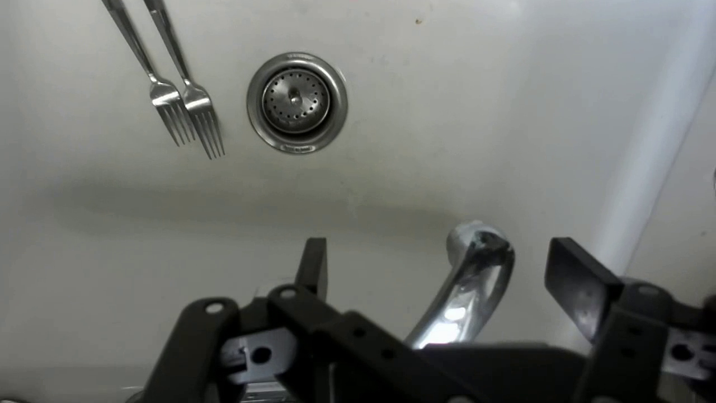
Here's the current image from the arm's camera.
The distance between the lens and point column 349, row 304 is 21.4 in.
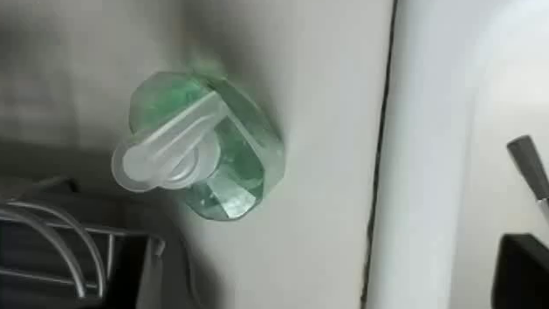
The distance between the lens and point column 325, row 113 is 14.5 in.
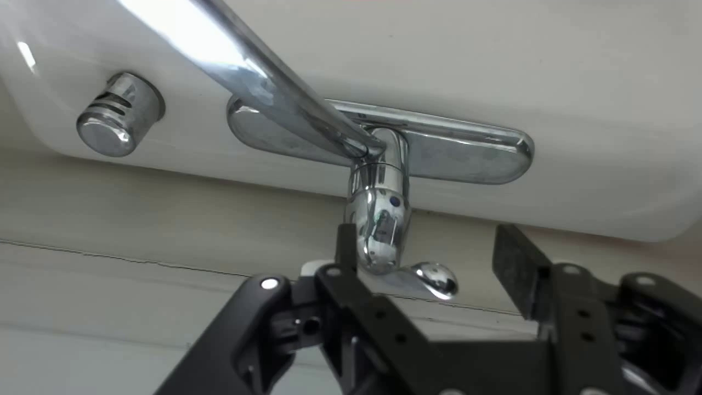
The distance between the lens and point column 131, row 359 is 12.7 in.
